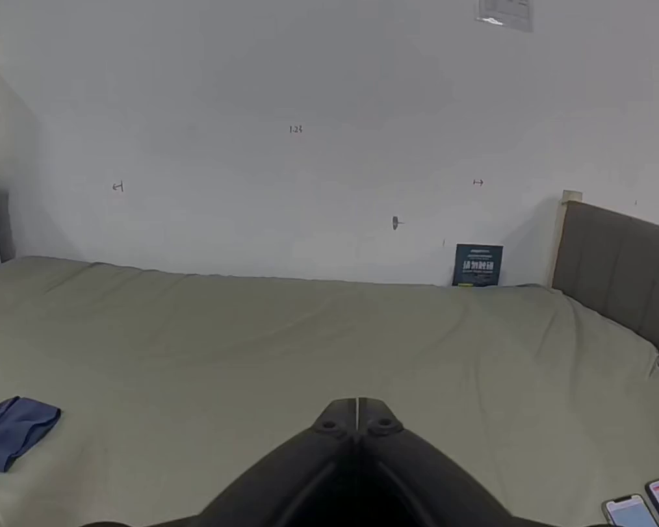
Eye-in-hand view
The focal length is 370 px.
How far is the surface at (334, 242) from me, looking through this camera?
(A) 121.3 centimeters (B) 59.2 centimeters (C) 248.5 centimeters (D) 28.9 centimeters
(A) 121.3 centimeters
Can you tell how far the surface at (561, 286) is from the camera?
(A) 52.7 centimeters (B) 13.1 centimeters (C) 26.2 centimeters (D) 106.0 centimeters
(D) 106.0 centimeters
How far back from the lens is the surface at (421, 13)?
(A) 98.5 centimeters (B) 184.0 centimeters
(A) 98.5 centimeters
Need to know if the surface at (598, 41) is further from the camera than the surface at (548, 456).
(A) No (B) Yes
(B) Yes
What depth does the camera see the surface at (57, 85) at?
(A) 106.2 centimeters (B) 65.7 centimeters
(A) 106.2 centimeters
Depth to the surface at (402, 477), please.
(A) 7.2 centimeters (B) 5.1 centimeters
(A) 7.2 centimeters
